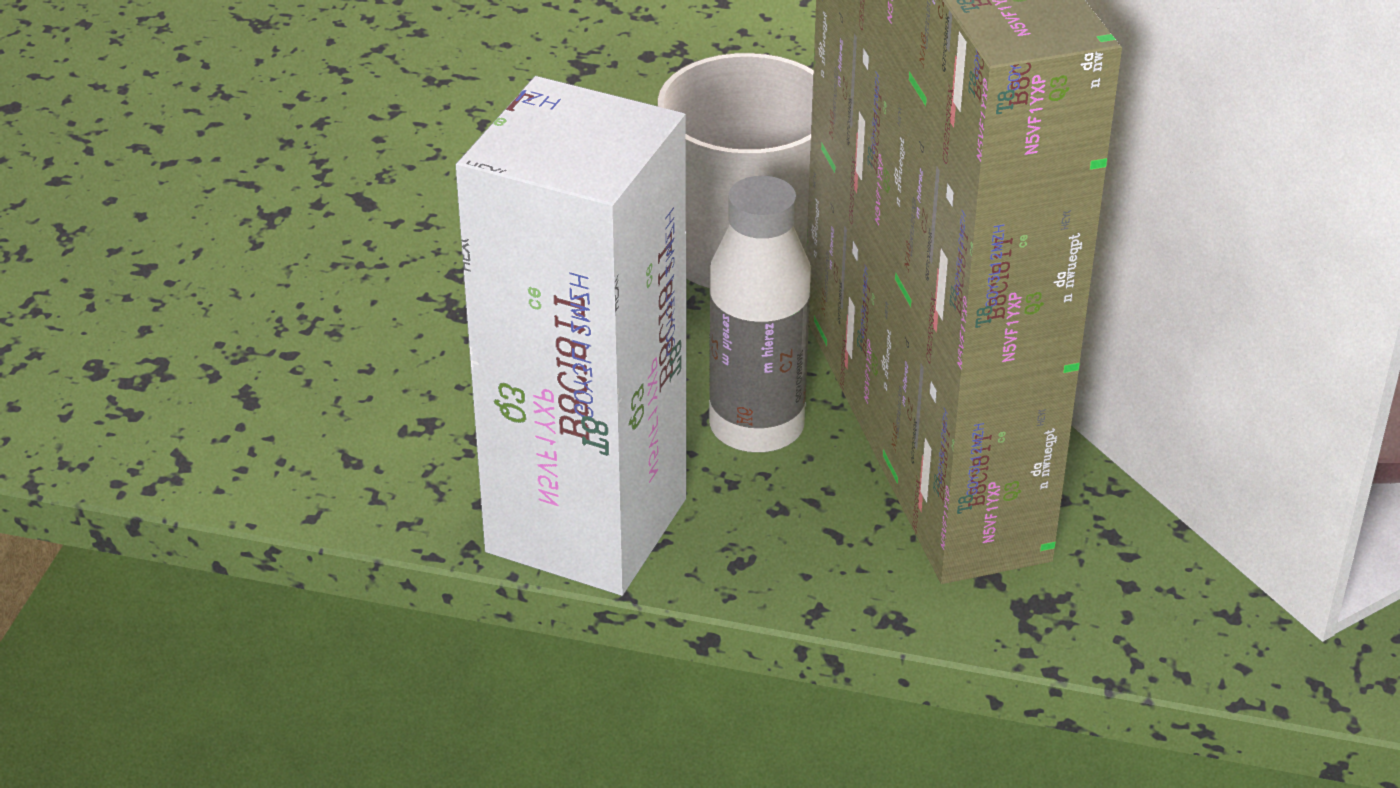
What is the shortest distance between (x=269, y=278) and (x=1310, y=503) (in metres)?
0.541

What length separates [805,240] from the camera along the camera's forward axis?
4.070 feet

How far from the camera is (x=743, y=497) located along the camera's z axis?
44.52 inches

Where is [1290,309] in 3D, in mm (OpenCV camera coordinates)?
(243, -35, 999)

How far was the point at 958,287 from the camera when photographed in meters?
0.990

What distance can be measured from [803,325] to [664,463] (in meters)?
0.095

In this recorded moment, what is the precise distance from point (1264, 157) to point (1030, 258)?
10.3 centimetres

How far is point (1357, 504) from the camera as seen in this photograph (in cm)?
100.9

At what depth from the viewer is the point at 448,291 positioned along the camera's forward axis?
1.248 m

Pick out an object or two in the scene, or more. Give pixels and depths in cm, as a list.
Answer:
- bottle [759,320]: 110.3 cm

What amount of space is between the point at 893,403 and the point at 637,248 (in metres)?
0.182

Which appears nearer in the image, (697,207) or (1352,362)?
(1352,362)

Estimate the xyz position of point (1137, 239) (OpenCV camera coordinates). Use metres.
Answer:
(0.193, -0.068, 1.071)

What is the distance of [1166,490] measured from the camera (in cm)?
112.2

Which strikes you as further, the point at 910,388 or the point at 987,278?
the point at 910,388

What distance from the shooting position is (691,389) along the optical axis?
46.84 inches

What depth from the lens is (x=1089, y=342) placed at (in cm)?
113.2

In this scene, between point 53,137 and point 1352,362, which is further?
point 53,137
